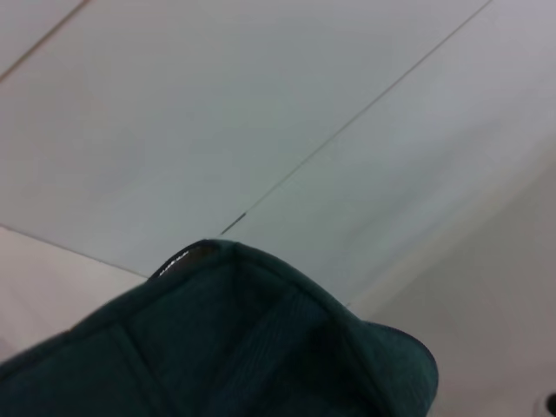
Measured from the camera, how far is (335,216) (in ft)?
2.901

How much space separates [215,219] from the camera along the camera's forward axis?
0.663m

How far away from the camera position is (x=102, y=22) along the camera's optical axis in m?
0.372

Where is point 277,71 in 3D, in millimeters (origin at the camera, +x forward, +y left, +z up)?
(521, -5, 137)

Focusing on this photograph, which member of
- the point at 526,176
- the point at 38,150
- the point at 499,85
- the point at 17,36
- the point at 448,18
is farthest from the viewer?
the point at 526,176

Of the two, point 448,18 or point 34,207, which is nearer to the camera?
point 34,207

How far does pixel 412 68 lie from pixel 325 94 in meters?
0.147

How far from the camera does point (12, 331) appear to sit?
0.377m

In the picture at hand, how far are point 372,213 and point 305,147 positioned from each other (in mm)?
356

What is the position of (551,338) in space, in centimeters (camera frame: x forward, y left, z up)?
(153.9, -80.3, -36.8)

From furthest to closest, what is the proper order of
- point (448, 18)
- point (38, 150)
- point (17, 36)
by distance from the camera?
point (448, 18) → point (38, 150) → point (17, 36)

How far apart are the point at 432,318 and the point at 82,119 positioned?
1402 mm

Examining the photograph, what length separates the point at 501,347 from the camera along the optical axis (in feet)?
5.111

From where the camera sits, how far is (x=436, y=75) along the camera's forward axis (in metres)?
0.725

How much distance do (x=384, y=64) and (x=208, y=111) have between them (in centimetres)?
24.1

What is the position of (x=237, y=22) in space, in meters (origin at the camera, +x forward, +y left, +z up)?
(0.444, 0.029, 0.158)

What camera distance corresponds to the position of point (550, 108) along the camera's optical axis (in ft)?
3.750

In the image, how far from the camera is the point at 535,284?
61.79 inches

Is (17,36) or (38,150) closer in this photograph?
(17,36)

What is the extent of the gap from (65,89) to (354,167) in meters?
0.477

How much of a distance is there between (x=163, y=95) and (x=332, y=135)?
0.278 m

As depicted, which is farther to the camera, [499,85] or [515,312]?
[515,312]

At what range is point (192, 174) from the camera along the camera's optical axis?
56.5 centimetres
